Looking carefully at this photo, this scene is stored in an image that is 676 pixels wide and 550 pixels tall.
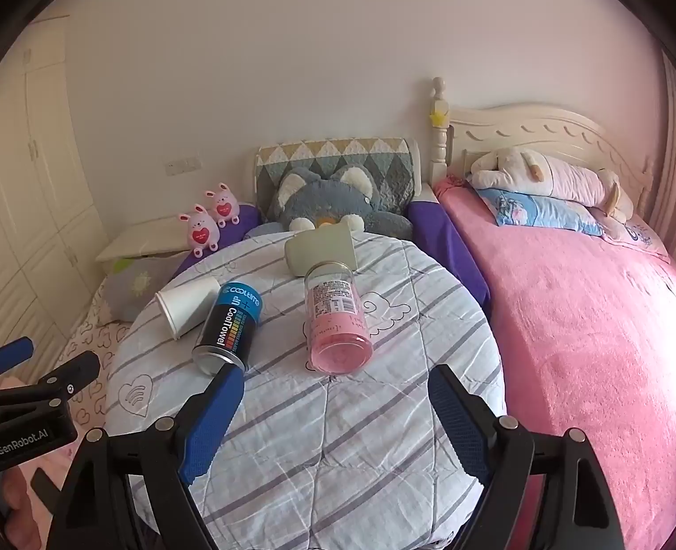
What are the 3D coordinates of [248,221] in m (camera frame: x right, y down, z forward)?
(-0.357, -0.219, 1.042)

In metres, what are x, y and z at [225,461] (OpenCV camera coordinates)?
(-0.113, 0.183, 0.209)

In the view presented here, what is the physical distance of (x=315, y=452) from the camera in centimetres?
21.9

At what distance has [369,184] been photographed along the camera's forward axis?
101.8 centimetres

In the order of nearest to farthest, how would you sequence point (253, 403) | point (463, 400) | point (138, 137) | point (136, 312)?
point (463, 400) → point (253, 403) → point (136, 312) → point (138, 137)

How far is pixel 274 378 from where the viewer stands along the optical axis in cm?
29.4

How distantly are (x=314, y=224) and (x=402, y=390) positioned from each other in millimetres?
807

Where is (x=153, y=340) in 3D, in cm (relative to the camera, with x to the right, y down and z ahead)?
(-28.3, 9.4, 34.2)

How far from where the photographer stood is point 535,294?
578 millimetres

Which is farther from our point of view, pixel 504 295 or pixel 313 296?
pixel 504 295

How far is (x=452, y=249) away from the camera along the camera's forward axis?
74.1 cm

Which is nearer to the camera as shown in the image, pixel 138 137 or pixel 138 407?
pixel 138 407

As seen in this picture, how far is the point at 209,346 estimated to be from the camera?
0.262 meters

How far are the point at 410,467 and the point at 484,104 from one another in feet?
4.620

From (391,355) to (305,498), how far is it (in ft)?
0.615

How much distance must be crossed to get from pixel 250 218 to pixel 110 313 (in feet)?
2.791

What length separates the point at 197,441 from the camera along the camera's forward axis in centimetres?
6.4

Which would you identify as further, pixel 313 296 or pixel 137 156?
pixel 137 156

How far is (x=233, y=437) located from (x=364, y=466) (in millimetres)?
136

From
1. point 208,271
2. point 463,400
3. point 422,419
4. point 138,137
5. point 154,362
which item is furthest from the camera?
point 138,137

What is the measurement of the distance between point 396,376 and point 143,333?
387 mm

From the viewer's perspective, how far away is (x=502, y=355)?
544 millimetres

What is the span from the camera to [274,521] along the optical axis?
161 millimetres
